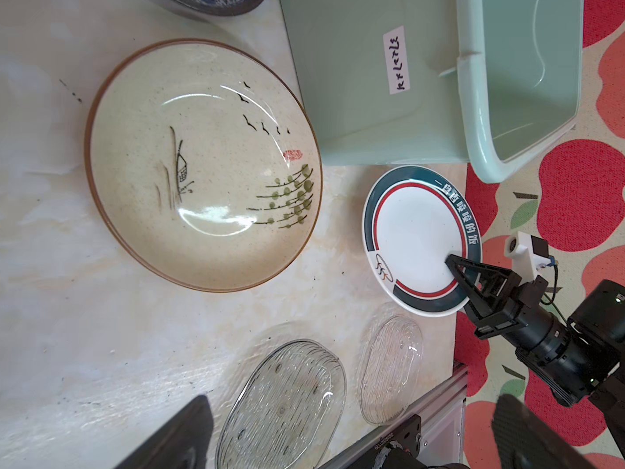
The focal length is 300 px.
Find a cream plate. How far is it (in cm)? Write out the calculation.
Location: (203, 152)
Edges: (101, 214), (305, 116)
Apparent size = sqrt((305 - 101)^2 + (214 - 116)^2) = 226 px
True size ≈ 17.5 cm
Depth = focal length * true size / apparent size = 300 * 17.5 / 226 = 23.2 cm
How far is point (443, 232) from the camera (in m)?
0.405
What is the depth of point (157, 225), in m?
0.220
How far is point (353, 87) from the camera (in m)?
0.255
